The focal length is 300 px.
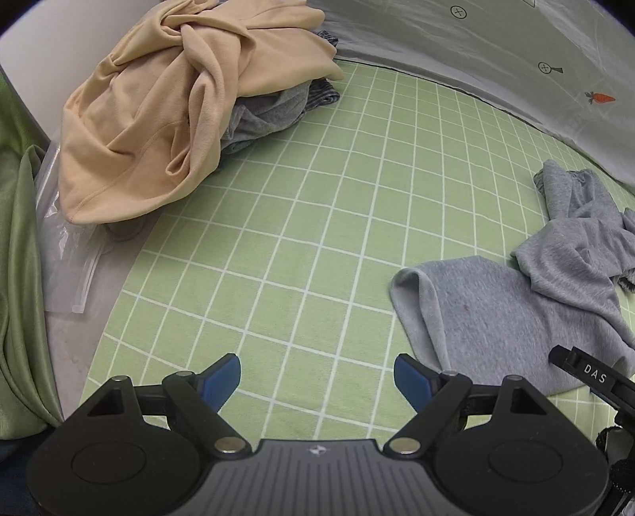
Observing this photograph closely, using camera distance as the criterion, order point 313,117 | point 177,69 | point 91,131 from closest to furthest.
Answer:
point 177,69 < point 91,131 < point 313,117

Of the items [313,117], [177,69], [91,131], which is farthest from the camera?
[313,117]

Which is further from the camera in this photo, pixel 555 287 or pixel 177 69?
pixel 555 287

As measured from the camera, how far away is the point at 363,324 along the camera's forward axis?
24.5 centimetres

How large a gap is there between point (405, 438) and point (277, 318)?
0.629 feet

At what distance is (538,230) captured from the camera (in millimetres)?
295

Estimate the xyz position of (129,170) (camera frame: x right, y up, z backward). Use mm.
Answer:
(-194, 124, -245)

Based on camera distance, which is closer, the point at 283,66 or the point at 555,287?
the point at 555,287

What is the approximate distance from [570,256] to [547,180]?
13.3 centimetres

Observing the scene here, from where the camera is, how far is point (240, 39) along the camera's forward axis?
21.3 centimetres

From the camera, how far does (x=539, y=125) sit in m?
0.40

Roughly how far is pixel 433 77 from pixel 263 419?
617 mm

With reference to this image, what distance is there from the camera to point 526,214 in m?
0.31

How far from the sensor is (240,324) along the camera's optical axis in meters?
0.24

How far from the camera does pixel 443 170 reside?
326mm

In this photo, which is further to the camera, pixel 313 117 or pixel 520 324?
pixel 313 117

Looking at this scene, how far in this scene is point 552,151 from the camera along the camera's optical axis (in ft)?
1.25

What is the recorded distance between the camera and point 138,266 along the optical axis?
10.39 inches

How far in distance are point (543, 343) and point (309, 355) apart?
22.9 cm

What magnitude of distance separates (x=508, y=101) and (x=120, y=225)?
2.259 feet

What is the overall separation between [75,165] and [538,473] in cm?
40.0

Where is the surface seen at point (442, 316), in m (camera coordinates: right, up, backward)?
(0.110, -0.023, -0.243)

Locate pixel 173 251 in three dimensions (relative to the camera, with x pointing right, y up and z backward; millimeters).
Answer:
(-142, 39, -271)
